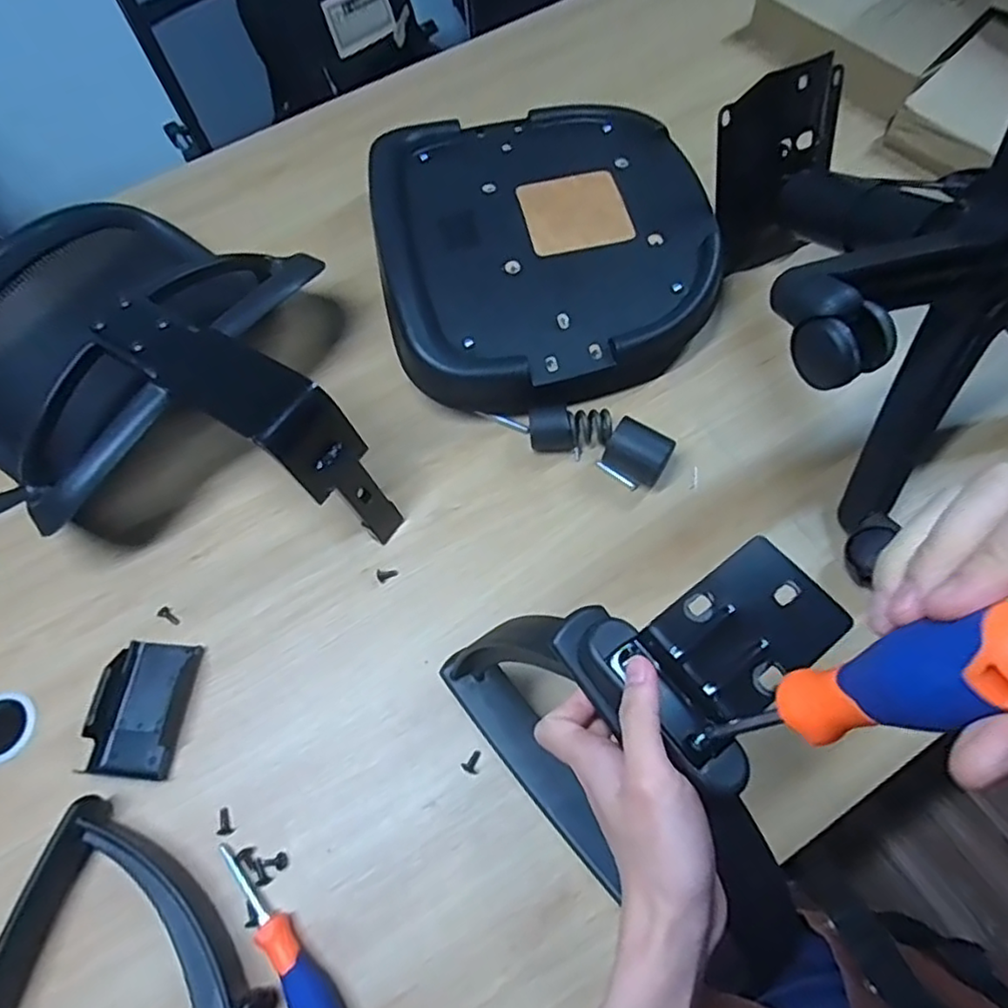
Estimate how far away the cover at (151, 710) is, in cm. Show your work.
Opposite edges: (155, 642), (115, 776)
Actual span ≈ 13.6 cm
Span in pixels = √((155 - 115)² + (776 - 642)²) = 140 px
Focal length ≈ 640 px
Depth = focal length × actual span / span in pixels = 640 × 13.6 / 140 = 62.2 cm
